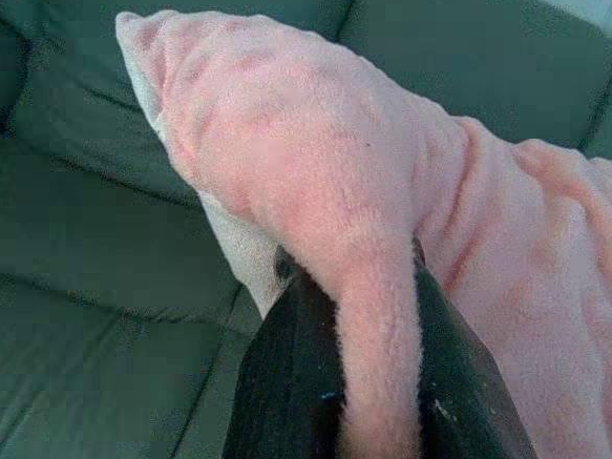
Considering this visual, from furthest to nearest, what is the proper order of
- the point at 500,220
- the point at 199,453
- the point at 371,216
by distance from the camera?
1. the point at 199,453
2. the point at 500,220
3. the point at 371,216

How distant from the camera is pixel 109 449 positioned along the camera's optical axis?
395 mm

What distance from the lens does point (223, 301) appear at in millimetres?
580

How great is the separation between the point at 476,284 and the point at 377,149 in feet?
0.171

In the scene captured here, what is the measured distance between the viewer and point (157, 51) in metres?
0.141

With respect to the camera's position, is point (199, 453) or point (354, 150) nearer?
point (354, 150)

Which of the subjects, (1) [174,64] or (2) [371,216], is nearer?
(2) [371,216]

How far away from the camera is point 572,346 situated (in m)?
0.093

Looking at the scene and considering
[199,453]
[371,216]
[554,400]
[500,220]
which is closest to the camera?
[371,216]

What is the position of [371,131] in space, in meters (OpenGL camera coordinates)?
(0.012, 0.017, -0.075)

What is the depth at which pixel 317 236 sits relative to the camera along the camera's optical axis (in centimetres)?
6.3

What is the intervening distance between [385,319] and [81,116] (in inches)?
28.25

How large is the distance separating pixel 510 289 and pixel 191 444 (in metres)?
0.406

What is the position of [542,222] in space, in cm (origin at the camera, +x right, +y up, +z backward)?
(6.9, 0.2, -12.1)

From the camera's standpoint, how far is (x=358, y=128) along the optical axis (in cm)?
7.3

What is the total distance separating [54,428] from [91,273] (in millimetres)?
197

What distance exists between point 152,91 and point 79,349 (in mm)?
414

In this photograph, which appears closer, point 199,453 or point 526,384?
point 526,384

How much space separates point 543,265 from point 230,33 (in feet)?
0.359

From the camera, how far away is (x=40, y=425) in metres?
0.393

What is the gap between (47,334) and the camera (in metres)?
0.465

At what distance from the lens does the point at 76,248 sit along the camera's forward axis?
56.2cm

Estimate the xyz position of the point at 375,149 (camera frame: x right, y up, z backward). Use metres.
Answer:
(0.012, 0.013, -0.071)
